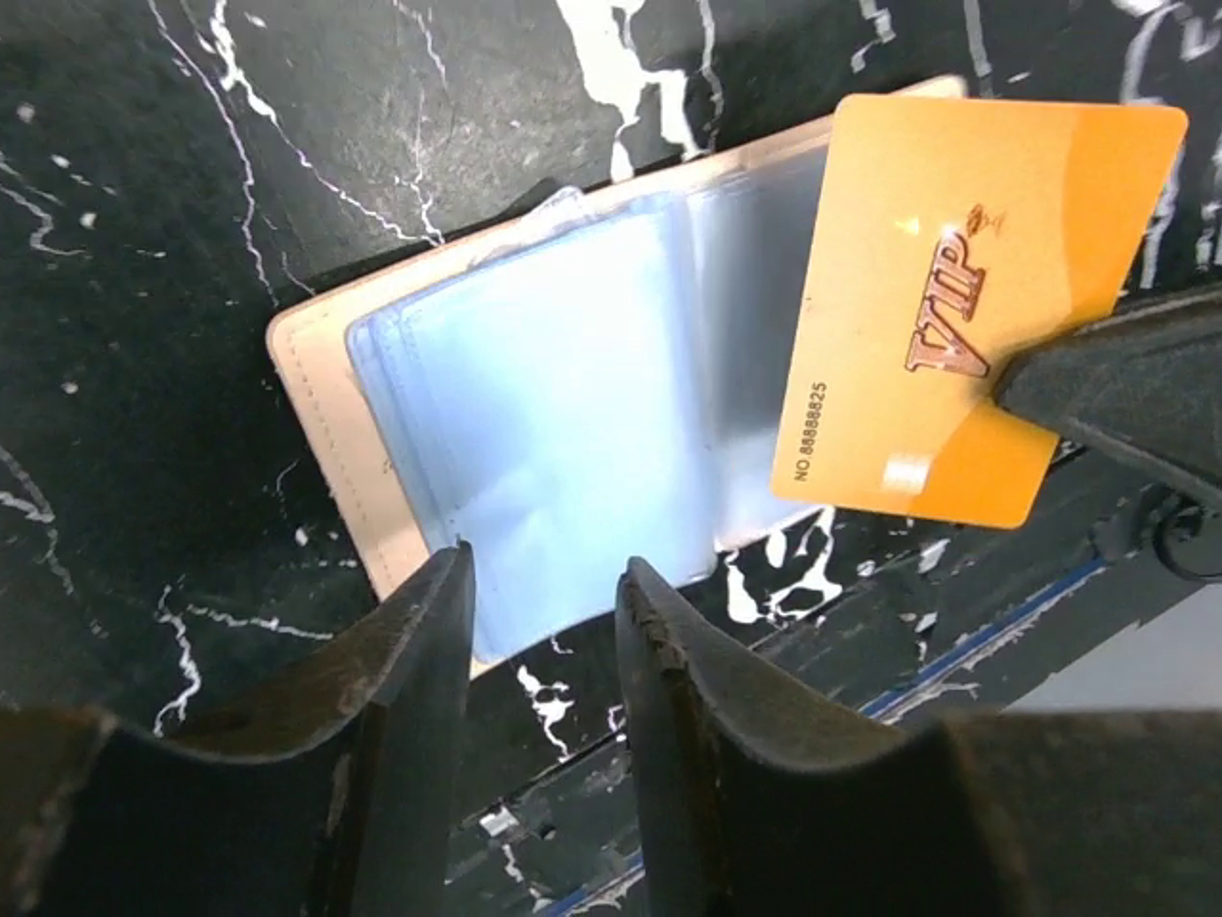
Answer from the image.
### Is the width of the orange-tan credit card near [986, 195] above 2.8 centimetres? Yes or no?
yes

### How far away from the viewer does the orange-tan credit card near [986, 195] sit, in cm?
14.1 centimetres

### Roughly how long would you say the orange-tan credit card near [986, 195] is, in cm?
8.1 centimetres

